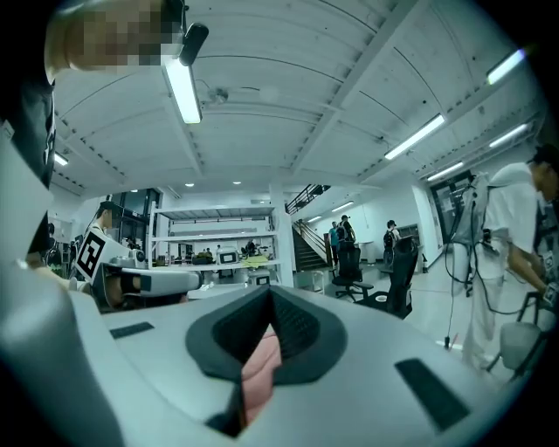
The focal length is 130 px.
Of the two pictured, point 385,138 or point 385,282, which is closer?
point 385,138

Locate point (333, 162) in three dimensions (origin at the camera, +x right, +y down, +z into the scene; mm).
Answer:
(1307, -1305, 2612)

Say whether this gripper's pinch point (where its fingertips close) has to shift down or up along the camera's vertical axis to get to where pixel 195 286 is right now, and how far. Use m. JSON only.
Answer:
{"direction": "down", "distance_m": 0.044}

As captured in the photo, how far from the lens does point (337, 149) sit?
2.21 m

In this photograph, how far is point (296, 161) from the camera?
241.8 cm

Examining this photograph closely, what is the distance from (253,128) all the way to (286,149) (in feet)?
2.34

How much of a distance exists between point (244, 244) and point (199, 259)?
753 millimetres

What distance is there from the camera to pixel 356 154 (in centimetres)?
232.1

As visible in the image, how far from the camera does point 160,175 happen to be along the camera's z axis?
6.904 feet

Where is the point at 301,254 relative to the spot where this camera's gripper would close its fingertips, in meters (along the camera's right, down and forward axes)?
(0.953, 1.050, 4.224)

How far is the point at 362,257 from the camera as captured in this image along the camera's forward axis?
3.89 meters

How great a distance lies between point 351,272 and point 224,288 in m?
2.34

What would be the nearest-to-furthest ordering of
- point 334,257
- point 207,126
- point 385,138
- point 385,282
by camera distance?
point 207,126 → point 385,138 → point 385,282 → point 334,257

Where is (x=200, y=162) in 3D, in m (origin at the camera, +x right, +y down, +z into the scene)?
(-1.354, -1.096, 2.133)

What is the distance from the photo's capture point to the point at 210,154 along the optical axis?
2040 mm

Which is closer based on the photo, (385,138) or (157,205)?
(385,138)

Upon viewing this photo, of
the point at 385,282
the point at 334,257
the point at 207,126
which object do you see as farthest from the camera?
the point at 334,257

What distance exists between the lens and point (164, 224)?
4.35m

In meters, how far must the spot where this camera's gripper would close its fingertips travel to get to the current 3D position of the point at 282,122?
2.12

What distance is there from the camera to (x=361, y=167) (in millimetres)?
2769

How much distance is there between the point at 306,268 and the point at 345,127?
12.750 ft

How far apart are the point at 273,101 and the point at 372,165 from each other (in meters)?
2.83

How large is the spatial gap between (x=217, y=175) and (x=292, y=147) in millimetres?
1514

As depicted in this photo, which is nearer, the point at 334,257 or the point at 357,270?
the point at 357,270

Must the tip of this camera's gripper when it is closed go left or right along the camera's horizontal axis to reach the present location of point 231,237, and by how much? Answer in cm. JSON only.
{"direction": "left", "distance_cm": 57.7}

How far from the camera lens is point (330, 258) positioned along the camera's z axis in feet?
13.45

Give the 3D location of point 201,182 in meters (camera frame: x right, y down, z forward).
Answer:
(-1.486, -0.822, 2.447)
